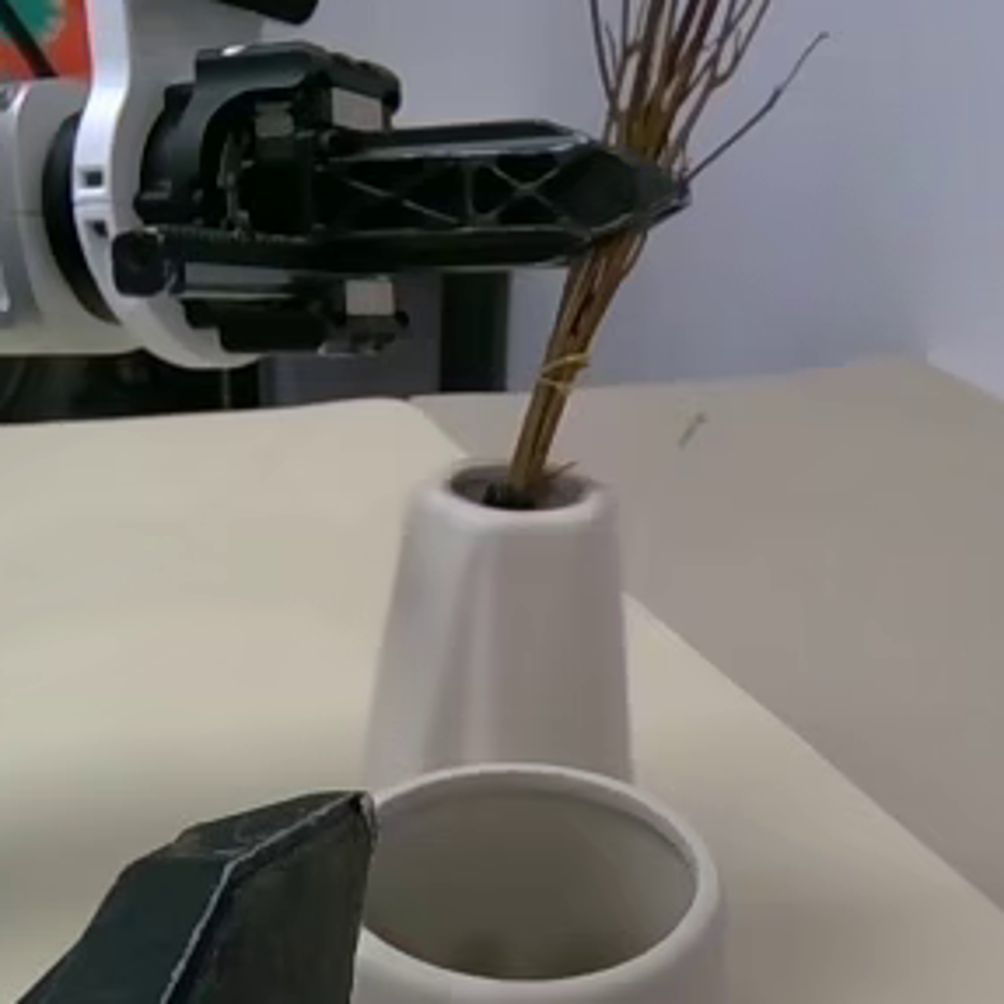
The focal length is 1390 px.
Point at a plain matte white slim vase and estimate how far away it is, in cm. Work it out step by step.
Position in the image: (508, 634)
Edge pixels: (386, 629), (624, 619)
Apparent size = sqrt((624 - 386)**2 + (629 - 619)**2) = 238 px
Actual size ~ 5.3 cm
Depth = focal length * actual size / apparent size = 1390 * 5.3 / 238 = 31.0 cm
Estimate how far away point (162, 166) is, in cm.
27.9
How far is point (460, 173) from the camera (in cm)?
26.5
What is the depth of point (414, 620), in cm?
29.8
